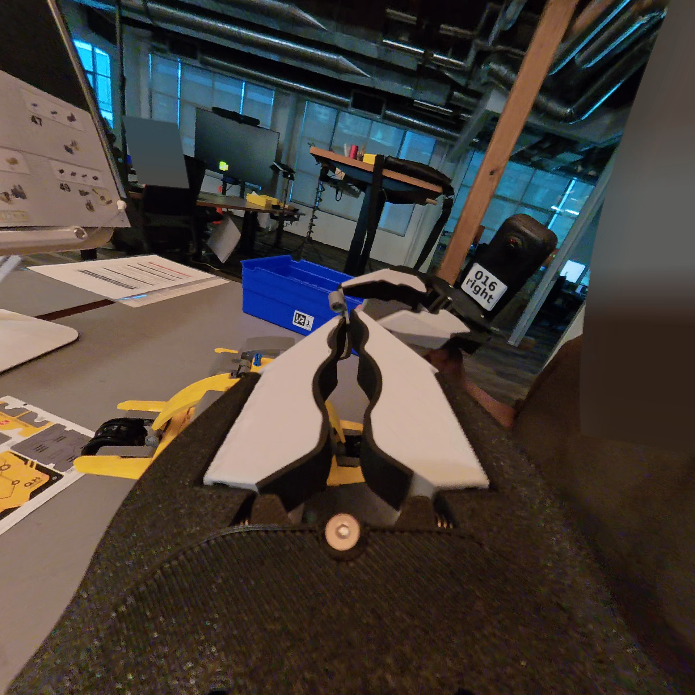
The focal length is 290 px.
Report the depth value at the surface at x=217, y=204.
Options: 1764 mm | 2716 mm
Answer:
2716 mm
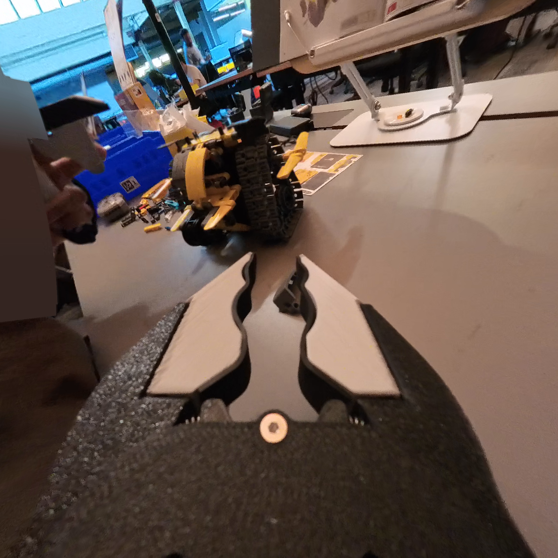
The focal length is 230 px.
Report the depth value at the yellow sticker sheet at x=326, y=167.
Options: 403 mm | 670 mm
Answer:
403 mm
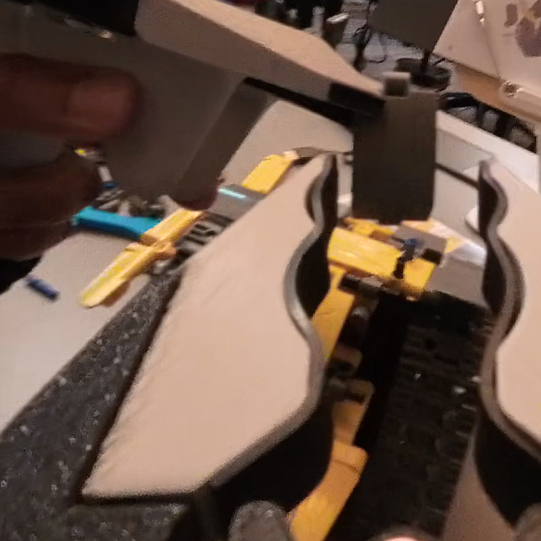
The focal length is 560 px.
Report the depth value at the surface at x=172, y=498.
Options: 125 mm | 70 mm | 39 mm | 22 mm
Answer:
70 mm
